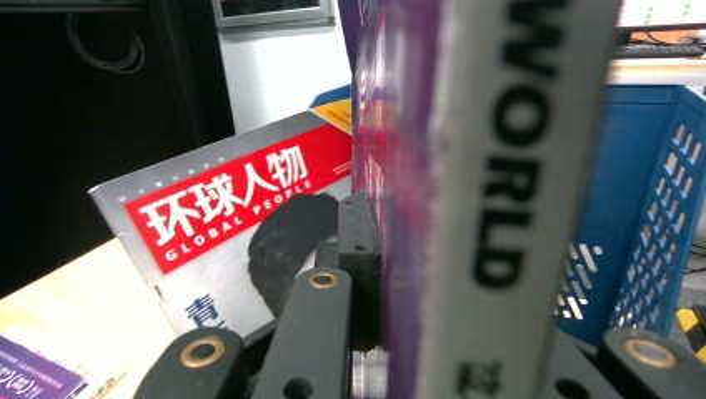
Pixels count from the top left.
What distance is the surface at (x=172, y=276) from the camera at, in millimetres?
Looks like 221 millimetres.
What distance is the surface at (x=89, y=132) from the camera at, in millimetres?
Looks like 1403 millimetres.
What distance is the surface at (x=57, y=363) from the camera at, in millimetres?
Looks like 395 millimetres.
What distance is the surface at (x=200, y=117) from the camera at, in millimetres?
Looks like 1615 millimetres.
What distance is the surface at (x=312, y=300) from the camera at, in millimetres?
Looks like 69 millimetres.
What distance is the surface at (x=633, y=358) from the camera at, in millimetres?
Looks like 56 millimetres.
